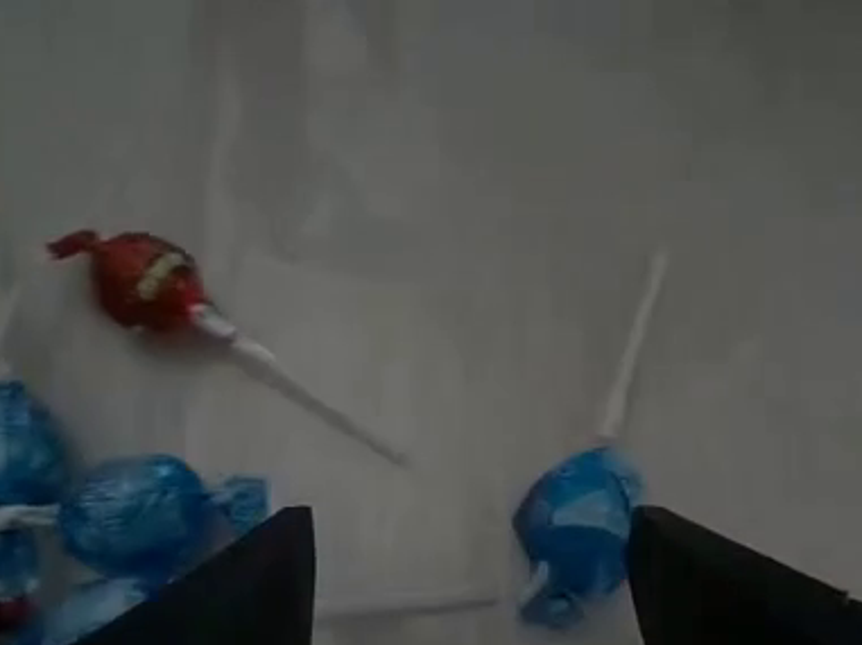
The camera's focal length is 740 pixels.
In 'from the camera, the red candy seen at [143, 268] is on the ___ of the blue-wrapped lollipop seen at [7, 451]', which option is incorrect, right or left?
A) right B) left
B

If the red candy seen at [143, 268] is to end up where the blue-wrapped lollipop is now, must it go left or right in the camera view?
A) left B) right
A

